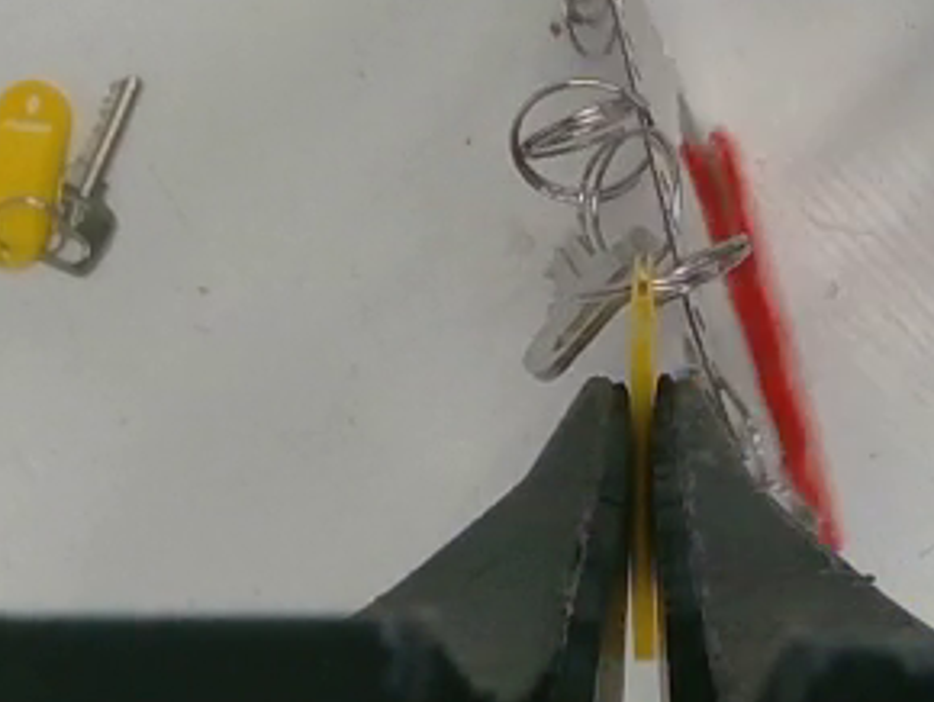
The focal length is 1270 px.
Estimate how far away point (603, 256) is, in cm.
30.8
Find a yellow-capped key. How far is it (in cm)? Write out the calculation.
Location: (30, 114)
Edge pixels: (6, 264), (37, 83)
Apparent span = √((37 − 6)² + (264 − 83)²) = 184 px
Actual span ≈ 4.7 cm
Depth = focal length × actual span / apparent span = 1270 × 4.7 / 184 = 32.4 cm
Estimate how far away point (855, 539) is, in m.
0.30
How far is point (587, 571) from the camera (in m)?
0.09
